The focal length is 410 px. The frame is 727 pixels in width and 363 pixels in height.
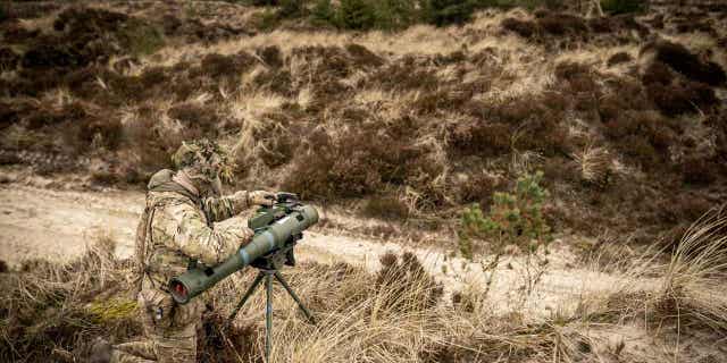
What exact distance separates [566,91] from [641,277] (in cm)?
605

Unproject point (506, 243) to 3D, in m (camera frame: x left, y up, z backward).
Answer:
(-1.46, -0.64, -4.25)

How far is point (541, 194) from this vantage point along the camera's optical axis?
141 inches

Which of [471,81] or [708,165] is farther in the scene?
[471,81]

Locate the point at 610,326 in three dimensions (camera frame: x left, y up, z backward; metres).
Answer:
(-2.14, -1.26, -3.59)

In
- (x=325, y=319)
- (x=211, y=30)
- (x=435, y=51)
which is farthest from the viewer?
(x=211, y=30)

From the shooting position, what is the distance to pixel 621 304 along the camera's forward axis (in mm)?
3779

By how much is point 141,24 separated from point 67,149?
1086 centimetres

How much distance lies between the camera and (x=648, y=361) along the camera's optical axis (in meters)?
3.22

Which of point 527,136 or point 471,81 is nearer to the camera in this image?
point 527,136

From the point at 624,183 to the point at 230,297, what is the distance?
662 cm

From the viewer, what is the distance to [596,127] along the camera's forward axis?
27.0 ft

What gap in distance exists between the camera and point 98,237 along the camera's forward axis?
5.81 m

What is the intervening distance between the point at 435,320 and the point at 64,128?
9920 mm

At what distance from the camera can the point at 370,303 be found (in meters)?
3.94

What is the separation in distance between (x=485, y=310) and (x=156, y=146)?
25.5ft

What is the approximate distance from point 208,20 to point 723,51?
63.8 ft

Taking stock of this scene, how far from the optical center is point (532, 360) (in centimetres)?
328

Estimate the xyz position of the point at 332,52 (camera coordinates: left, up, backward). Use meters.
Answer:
(0.93, 3.82, -12.29)

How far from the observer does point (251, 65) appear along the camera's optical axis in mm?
12664

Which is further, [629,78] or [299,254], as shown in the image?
[629,78]

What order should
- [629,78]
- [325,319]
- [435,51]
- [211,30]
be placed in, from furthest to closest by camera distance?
[211,30] > [435,51] > [629,78] > [325,319]

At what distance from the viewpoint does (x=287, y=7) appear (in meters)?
18.2
